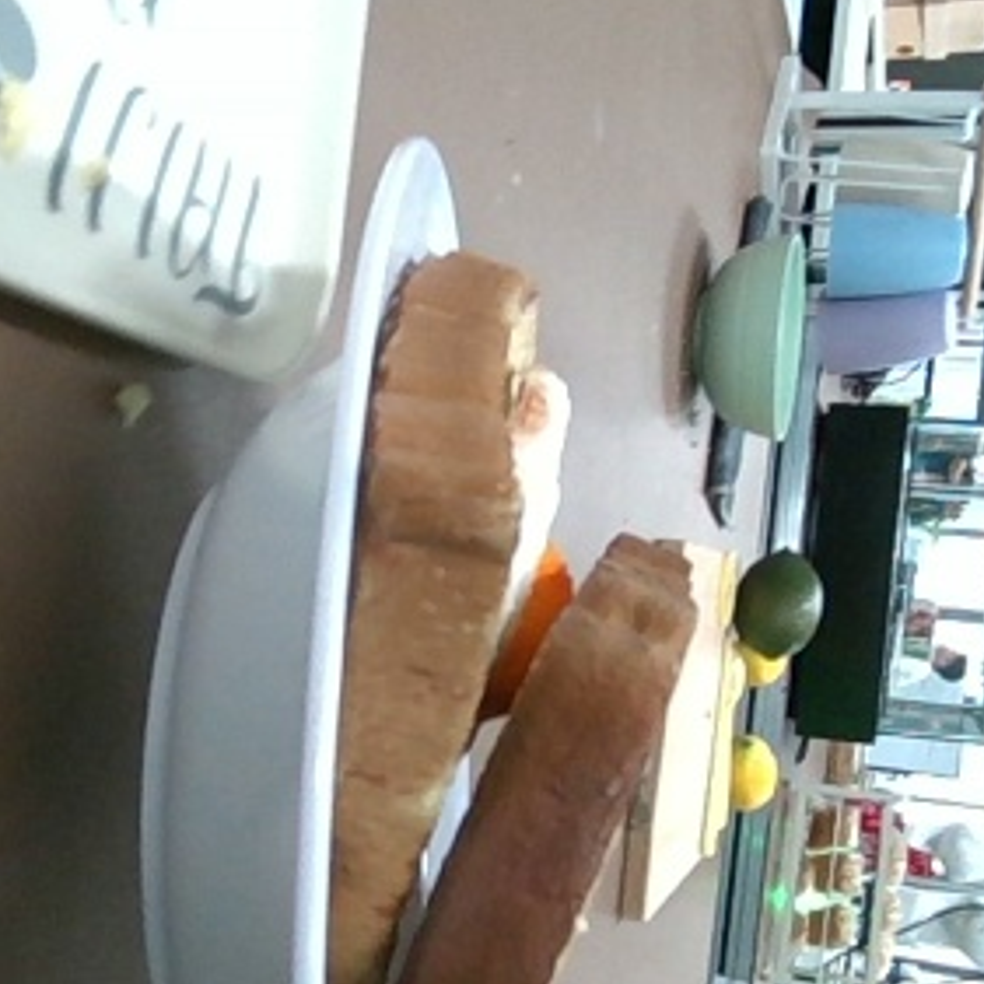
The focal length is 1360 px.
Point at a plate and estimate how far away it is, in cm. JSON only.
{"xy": [239, 726], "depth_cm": 17.7}
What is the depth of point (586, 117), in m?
0.556
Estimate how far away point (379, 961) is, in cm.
17.3
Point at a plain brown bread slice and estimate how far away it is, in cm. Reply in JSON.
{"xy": [583, 726], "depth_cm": 18.1}
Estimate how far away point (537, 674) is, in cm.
18.6
